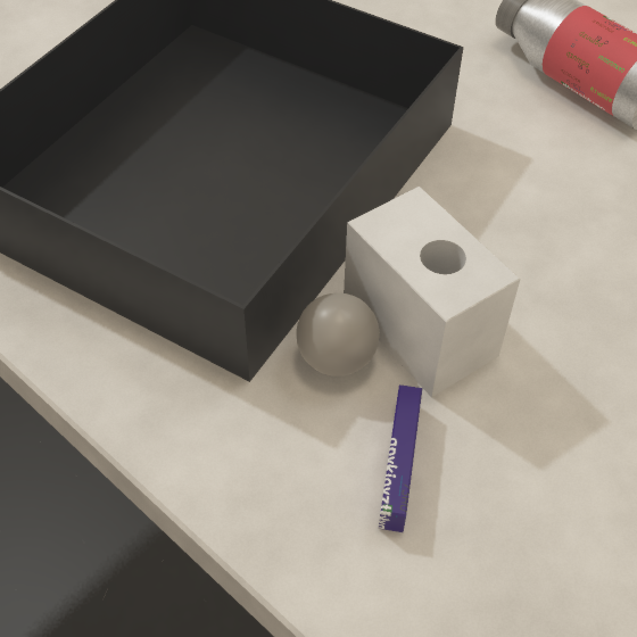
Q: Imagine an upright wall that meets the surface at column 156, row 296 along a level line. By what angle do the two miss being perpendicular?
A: 90 degrees
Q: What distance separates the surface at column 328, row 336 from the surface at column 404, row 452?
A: 6.3 cm
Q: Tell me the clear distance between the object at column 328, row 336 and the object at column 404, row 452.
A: 1.9 cm
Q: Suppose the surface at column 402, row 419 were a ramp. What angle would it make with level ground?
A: 1 degree
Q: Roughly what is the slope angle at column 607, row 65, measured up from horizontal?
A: 52 degrees
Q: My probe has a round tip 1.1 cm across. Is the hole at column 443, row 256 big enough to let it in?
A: Yes
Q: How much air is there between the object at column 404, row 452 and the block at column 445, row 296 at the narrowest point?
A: 0.8 cm
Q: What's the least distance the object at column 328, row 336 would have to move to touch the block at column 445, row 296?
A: 0.4 cm
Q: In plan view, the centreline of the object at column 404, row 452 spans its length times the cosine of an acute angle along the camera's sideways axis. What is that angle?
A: 80 degrees
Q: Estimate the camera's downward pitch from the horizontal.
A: 52 degrees
